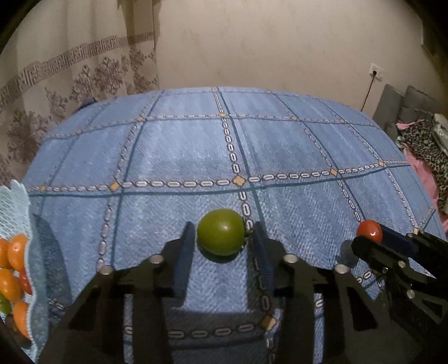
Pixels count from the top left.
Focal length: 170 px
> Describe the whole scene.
A green tomato sits on a blue cloth with a patterned grid of lines, with dark gripper fingers in front of it. A white container of red, orange and green tomatoes is at the left edge, and a small red tomato is near the gripper on the right. Behind are a beige wall, a patterned curtain and an outlet with a cord.
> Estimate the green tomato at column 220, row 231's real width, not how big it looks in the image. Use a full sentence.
Side to side, the width of the green tomato at column 220, row 231 is about 34 mm.
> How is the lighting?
The scene is evenly lit with soft light, with no harsh shadows.
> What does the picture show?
A dark robot gripper is near a green tomato on a table covered with a blue patterned cloth, with more tomatoes at the sides.
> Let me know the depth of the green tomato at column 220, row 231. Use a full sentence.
The green tomato at column 220, row 231 appears at a camera distance of 107 mm.
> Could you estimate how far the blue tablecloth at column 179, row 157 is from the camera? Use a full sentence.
Seen from the camera, the blue tablecloth at column 179, row 157 lies at a depth of 184 mm.
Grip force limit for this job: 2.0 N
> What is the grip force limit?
The grip force limit is 2.0 N.
